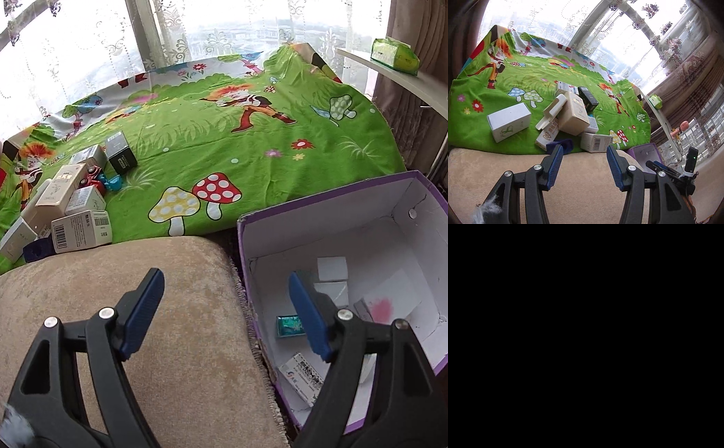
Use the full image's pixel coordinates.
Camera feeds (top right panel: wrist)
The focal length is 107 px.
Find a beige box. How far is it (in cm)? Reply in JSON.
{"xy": [575, 114], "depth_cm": 21.0}
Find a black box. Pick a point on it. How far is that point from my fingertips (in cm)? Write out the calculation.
Where the fingertips would meet: at (584, 146), depth ≈ 13.1 cm
Black box: at (587, 100), depth ≈ 33.3 cm
Forward = object depth - fingertip depth = 33.3 - 13.1 = 20.2 cm
Right of the fingertips ≈ 1.2 cm
Down from the fingertips ≈ -9.5 cm
Total distance = sqrt(forward^2 + right^2 + down^2) = sqrt(20.2^2 + 1.2^2 + (-9.5)^2) = 22.4 cm
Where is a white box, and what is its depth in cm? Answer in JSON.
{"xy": [509, 121], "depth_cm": 14.7}
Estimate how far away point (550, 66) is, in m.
0.43
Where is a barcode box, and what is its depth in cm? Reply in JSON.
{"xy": [596, 142], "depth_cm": 22.4}
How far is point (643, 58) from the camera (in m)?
0.70
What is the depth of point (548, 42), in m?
0.49
